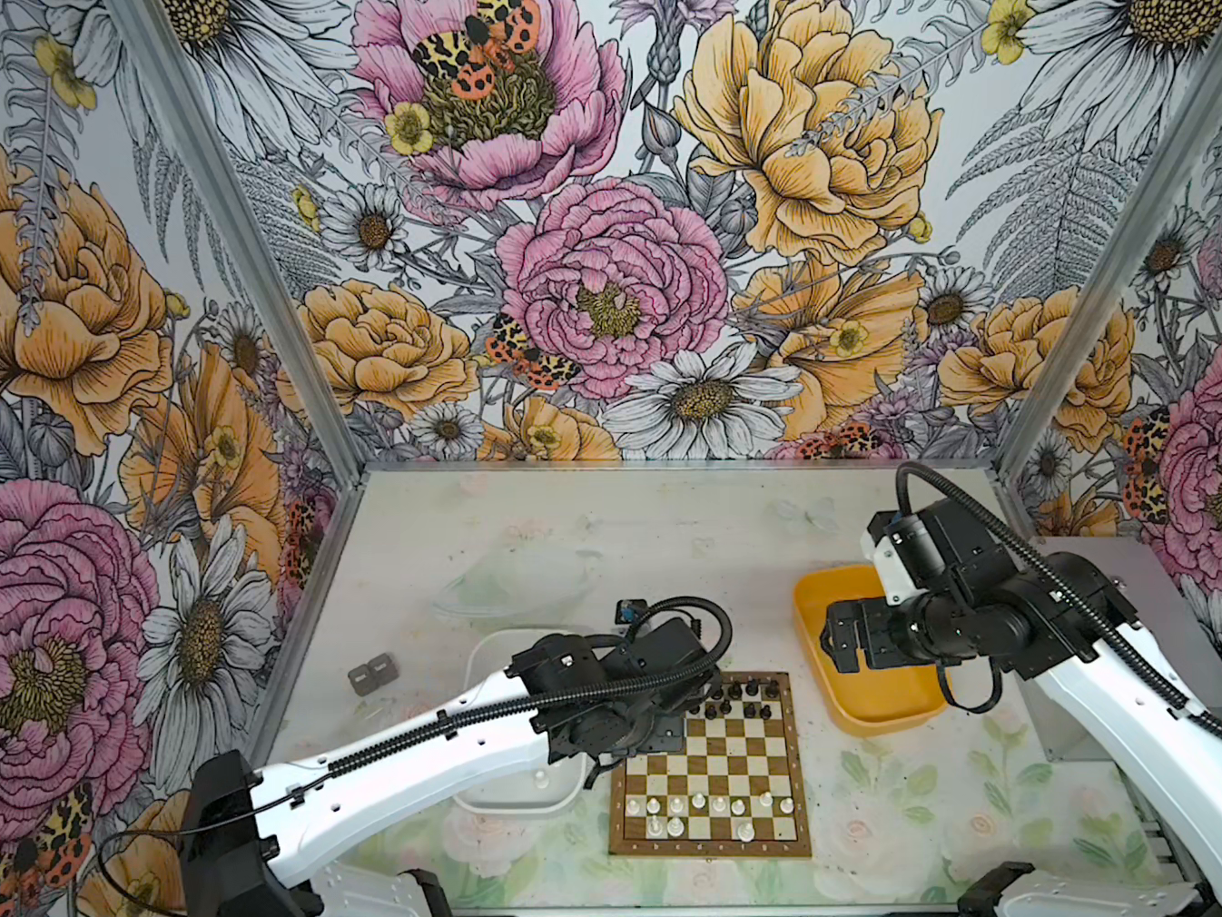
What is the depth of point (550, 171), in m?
0.91
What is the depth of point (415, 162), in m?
0.89
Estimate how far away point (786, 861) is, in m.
0.81
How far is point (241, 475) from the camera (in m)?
0.96
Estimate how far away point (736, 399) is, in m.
1.19
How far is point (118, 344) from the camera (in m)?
0.73
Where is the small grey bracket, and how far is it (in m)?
(381, 669), 0.962 m
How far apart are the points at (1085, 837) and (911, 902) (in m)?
0.24
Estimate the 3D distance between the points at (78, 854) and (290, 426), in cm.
63.6
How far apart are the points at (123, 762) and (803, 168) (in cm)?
106.3
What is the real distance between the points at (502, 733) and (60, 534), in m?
0.52
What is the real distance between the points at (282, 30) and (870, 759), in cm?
112.4
